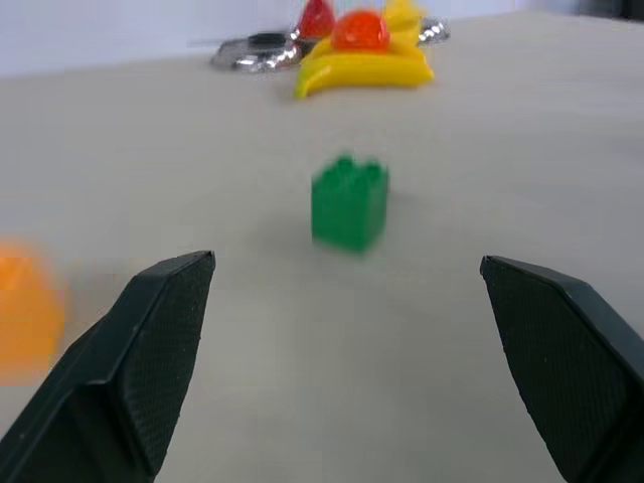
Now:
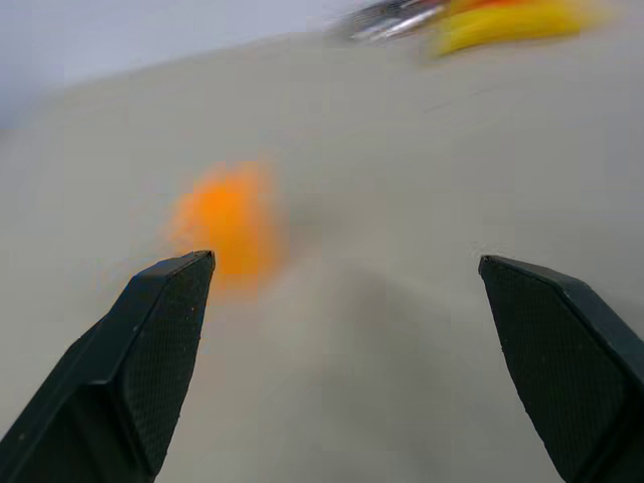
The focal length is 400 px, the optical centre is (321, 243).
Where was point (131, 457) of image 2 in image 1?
on the gripper
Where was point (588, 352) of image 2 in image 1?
on the gripper
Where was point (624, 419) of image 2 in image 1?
on the gripper
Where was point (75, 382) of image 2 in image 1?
on the gripper
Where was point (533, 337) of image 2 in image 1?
on the gripper
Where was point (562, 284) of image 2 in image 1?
on the gripper
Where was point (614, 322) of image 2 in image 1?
on the gripper
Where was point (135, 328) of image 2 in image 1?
on the gripper
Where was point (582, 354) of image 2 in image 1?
on the gripper
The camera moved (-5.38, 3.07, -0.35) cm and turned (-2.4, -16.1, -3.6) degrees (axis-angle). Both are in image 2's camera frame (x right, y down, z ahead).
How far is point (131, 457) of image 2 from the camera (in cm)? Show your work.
In image 1: it moves with the camera, so can't triangulate
Estimated depth ≈ 6.4 cm
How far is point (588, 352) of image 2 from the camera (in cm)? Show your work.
In image 1: it moves with the camera, so can't triangulate
Estimated depth ≈ 6.4 cm
